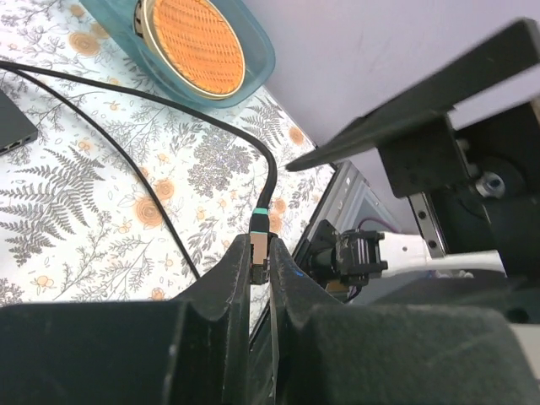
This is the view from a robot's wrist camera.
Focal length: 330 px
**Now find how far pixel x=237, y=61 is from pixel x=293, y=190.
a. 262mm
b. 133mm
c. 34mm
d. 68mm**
a

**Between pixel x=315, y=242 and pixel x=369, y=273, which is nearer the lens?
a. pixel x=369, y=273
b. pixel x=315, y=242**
a

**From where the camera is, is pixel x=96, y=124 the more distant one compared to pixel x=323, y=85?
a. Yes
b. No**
b

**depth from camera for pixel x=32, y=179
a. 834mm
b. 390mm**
b

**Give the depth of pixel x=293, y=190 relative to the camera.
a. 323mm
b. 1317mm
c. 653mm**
c

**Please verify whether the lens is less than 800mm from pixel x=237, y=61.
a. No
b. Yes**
b

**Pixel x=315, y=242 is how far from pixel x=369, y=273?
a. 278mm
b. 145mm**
b

